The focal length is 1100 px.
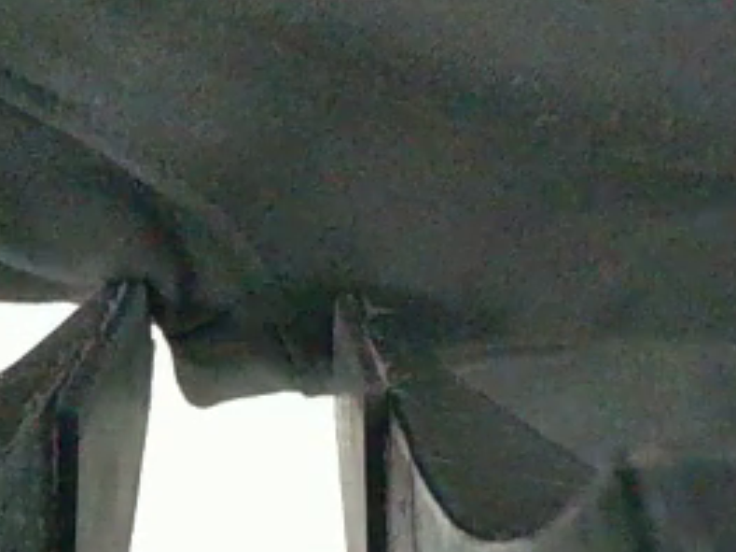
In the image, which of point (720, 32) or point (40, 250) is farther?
point (40, 250)

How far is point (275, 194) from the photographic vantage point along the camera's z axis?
14.7cm

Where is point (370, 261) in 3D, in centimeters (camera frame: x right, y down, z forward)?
(0.0, -0.2, 15.6)

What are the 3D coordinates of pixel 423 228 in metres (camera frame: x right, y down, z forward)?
(0.008, -0.007, 0.154)

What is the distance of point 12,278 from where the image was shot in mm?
157

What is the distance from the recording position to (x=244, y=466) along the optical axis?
0.791ft

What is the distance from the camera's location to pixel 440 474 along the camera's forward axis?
8.7 cm

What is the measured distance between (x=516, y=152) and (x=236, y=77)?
0.131 feet

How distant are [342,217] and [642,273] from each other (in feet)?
0.15

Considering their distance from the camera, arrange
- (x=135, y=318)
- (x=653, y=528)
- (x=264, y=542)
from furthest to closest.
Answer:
(x=264, y=542) → (x=135, y=318) → (x=653, y=528)

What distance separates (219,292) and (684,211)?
67 millimetres

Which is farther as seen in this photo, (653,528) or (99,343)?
(99,343)

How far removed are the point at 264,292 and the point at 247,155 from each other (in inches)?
0.97

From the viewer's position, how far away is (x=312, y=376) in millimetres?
175

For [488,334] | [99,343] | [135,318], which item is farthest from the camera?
[488,334]

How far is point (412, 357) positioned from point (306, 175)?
0.04 m

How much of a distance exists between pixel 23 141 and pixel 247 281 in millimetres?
37

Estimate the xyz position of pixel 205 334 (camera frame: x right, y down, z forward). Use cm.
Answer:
(-2.5, 0.9, 16.6)

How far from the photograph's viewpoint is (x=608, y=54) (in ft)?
0.41

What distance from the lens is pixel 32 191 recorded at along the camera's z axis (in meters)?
0.14

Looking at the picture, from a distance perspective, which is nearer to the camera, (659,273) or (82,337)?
(82,337)

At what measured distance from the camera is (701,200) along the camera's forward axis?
15.9cm

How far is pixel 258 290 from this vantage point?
0.16 metres
